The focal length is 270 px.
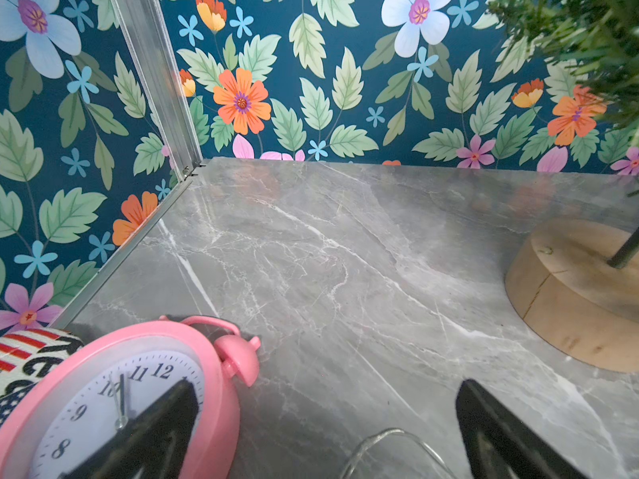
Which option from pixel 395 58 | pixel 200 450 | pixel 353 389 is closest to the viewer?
pixel 200 450

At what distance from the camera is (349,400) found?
17.8 centimetres

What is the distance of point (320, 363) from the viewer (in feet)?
0.65

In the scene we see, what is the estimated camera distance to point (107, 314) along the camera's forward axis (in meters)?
0.23

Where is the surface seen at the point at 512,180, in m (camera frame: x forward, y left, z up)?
(0.407, -0.303, 0.086)

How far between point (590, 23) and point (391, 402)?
217 millimetres

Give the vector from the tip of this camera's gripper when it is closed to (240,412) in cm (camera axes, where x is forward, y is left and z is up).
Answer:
(8.0, 5.5, -5.3)

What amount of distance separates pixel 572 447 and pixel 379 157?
392 millimetres

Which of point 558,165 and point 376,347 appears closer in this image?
point 376,347

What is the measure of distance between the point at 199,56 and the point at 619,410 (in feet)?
1.88

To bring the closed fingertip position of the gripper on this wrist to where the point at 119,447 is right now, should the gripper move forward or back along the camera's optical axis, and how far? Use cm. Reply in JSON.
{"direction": "back", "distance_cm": 3.3}

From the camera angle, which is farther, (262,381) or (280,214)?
(280,214)

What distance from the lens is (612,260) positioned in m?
0.19

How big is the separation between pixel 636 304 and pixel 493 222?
166 mm

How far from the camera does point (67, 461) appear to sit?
0.427 ft

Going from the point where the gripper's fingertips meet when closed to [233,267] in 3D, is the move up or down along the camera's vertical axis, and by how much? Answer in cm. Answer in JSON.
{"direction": "up", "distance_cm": 2.5}

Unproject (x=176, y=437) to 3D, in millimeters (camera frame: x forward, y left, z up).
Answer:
(80, 42, -55)

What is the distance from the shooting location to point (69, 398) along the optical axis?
5.87 inches

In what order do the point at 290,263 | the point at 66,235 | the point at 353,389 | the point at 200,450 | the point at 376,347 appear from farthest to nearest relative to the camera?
the point at 66,235 → the point at 290,263 → the point at 376,347 → the point at 353,389 → the point at 200,450

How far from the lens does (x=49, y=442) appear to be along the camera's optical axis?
0.444 ft

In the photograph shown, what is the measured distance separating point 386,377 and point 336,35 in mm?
398

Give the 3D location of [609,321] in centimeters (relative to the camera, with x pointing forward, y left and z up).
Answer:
(16.5, -18.9, -5.0)

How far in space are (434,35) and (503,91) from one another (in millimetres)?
127

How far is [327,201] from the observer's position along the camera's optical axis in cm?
35.9

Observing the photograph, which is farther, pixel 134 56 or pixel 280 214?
pixel 134 56

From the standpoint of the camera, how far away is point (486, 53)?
35.5 cm

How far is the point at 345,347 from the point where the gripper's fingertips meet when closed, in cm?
11.4
